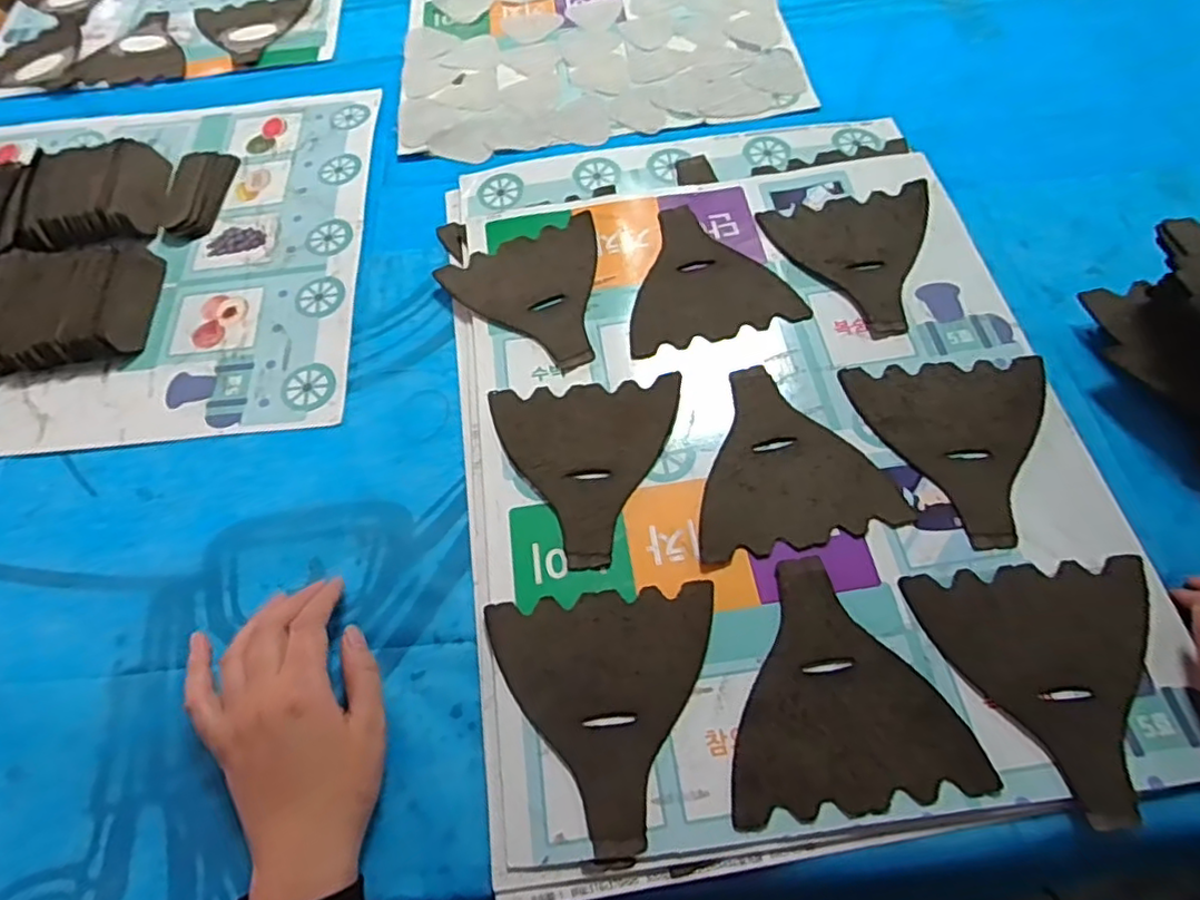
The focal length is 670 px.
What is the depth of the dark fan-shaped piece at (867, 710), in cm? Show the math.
Edge pixels: (812, 556), (812, 820)
Actual size ≈ 14.5 cm
Size in the image = 820 - 556 = 264 px
Distance from the camera = focal length * actual size / size in the image = 670 * 14.5 / 264 = 36.8 cm
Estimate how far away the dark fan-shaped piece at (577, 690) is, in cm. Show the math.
Edge pixels: (601, 591), (601, 859)
Actual size ≈ 14.7 cm
Size in the image = 859 - 591 = 268 px
Distance from the camera = focal length * actual size / size in the image = 670 * 14.7 / 268 = 36.8 cm
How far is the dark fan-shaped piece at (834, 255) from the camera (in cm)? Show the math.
Edge pixels: (755, 217), (928, 217)
Actual size ≈ 13.3 cm
Size in the image = 928 - 755 = 173 px
Distance from the camera = focal length * actual size / size in the image = 670 * 13.3 / 173 = 51.5 cm
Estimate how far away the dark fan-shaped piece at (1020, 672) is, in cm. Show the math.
Edge pixels: (1111, 557), (1111, 829)
Actual size ≈ 14.8 cm
Size in the image = 829 - 557 = 272 px
Distance from the camera = focal length * actual size / size in the image = 670 * 14.8 / 272 = 36.5 cm
